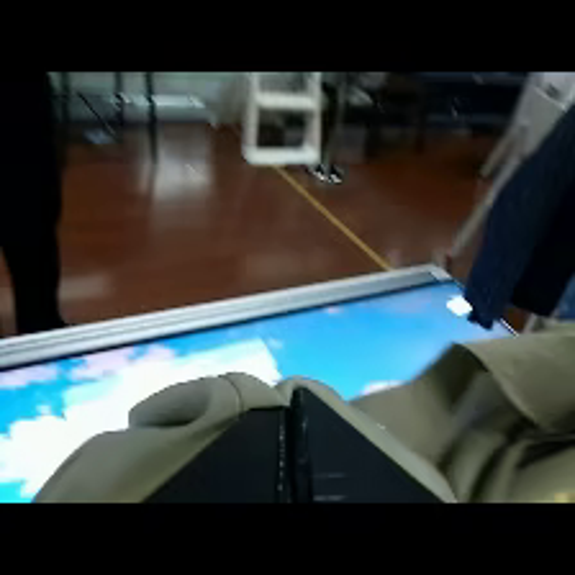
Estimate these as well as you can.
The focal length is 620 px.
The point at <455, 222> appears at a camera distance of 3.67 meters.
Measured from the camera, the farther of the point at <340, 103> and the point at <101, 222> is the point at <340, 103>.
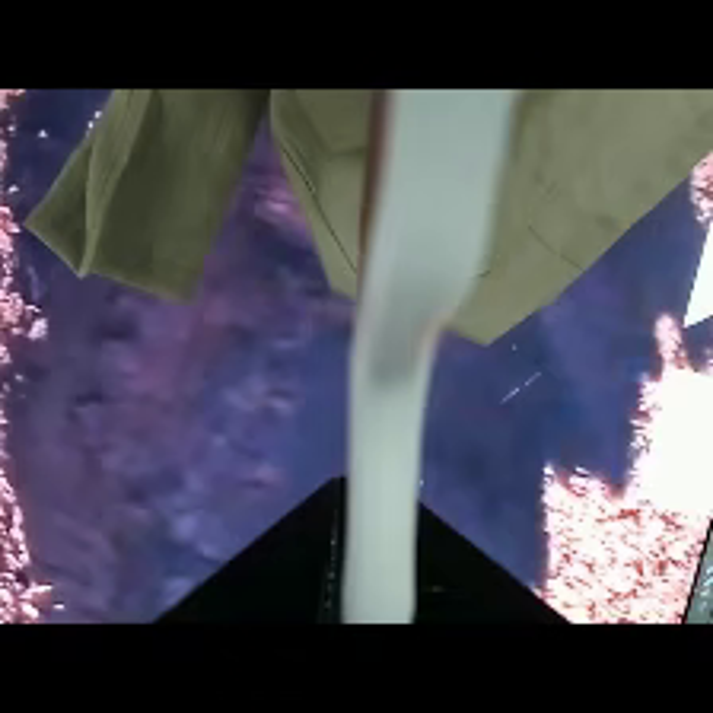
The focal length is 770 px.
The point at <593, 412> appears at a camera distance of 0.34 meters.
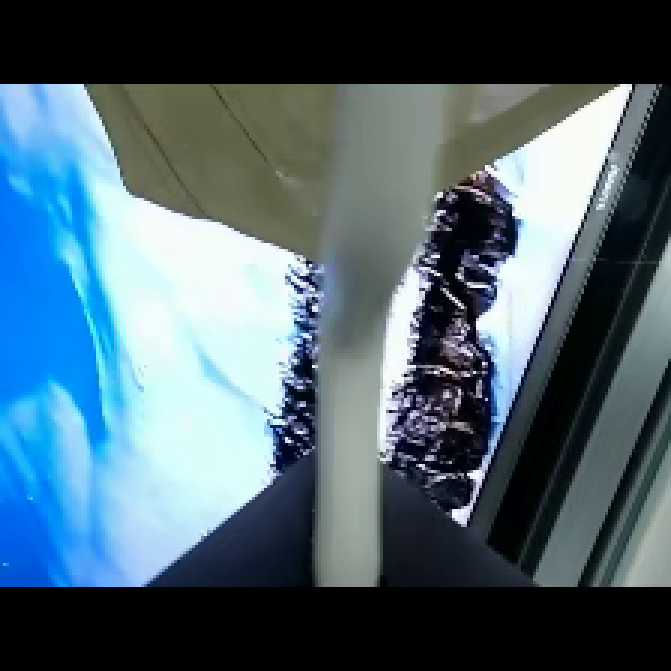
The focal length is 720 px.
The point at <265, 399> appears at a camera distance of 0.33 meters.
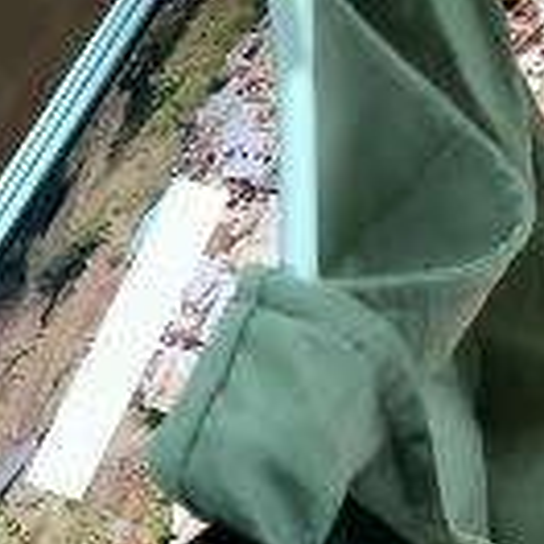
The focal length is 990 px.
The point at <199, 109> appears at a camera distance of 1.03 meters.
